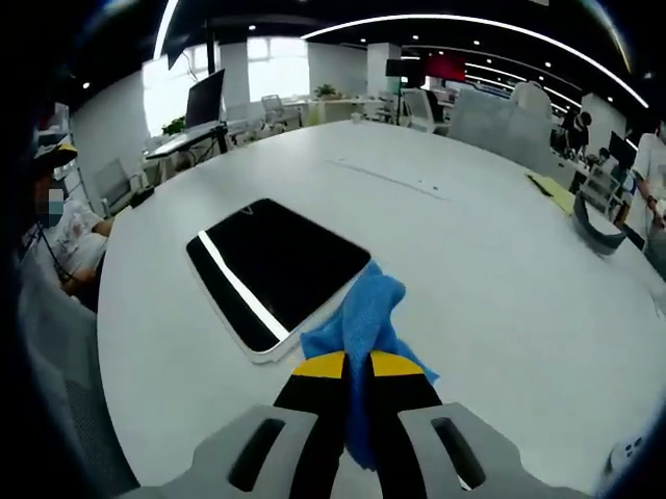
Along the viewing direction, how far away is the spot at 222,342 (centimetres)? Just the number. 16.5
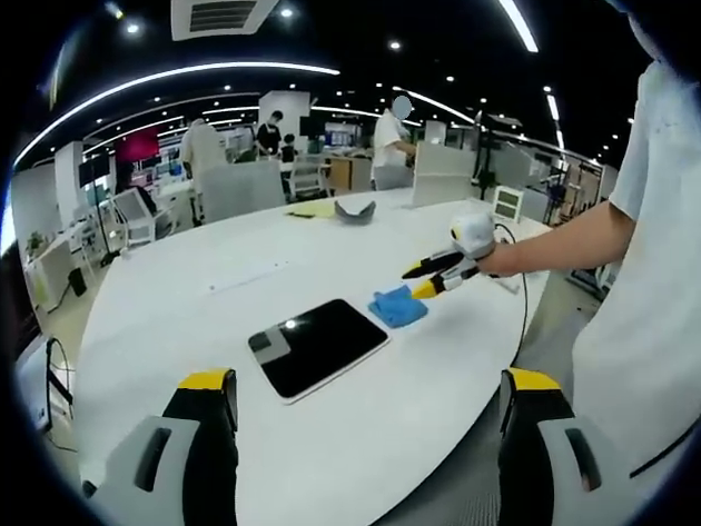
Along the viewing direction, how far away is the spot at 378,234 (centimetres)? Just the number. 88.0
